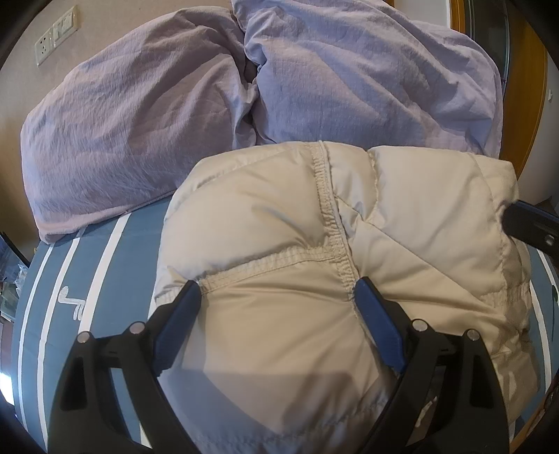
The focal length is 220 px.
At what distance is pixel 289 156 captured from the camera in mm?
143

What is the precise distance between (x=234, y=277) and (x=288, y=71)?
267 millimetres

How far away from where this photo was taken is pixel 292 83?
0.794 ft

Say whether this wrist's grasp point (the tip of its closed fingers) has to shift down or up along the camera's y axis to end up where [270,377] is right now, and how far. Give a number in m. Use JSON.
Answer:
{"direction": "down", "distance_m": 0.036}

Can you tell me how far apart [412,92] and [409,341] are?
34.5cm

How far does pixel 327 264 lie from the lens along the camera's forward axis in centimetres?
12.0

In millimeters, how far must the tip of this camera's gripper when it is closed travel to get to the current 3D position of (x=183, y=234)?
72

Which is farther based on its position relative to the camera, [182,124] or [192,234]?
[182,124]

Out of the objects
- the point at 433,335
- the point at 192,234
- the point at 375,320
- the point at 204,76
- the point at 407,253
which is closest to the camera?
the point at 433,335

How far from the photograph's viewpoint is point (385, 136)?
0.899 feet

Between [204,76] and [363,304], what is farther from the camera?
[204,76]

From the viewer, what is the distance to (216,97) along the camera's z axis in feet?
0.892

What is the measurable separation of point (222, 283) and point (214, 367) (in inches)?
1.96

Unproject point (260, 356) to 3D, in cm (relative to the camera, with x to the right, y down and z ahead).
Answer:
(-0.9, 6.2, 8.9)

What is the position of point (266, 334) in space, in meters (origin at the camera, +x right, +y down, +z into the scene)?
(-0.006, 0.053, 0.097)

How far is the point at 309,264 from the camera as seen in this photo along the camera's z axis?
11.9 centimetres

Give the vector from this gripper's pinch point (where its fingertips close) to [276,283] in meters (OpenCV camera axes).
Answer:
(-0.001, -0.004, -0.016)

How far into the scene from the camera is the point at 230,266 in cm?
12.2

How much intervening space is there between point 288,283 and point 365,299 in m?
0.042

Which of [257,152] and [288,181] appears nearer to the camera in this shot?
[288,181]

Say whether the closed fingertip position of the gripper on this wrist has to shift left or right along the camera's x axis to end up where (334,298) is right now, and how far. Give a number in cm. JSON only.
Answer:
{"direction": "right", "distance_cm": 3.1}

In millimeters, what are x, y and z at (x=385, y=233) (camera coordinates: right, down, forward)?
(65, 4, 119)

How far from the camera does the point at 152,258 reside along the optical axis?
0.250 meters

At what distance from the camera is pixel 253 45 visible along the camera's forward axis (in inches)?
8.99

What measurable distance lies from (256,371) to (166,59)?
36.8 cm

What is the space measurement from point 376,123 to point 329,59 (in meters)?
0.116

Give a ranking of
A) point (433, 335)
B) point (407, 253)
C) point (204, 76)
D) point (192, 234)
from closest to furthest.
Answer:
point (433, 335), point (407, 253), point (192, 234), point (204, 76)
